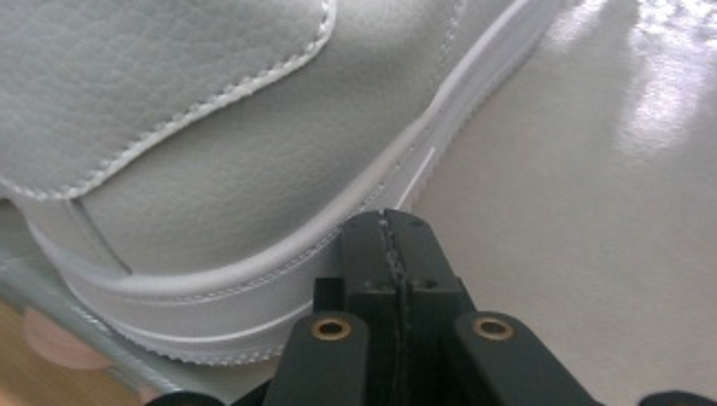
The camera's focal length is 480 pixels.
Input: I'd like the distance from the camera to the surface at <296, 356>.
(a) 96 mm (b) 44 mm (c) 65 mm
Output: c
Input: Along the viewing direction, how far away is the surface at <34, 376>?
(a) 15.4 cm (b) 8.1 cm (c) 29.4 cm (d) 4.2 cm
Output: c
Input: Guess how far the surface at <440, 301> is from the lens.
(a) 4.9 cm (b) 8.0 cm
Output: b
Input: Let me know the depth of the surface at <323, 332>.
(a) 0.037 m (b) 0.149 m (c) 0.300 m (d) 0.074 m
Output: d
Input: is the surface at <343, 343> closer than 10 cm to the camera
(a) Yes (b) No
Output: a
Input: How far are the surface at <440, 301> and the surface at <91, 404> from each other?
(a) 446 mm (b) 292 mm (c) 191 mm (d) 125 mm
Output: b
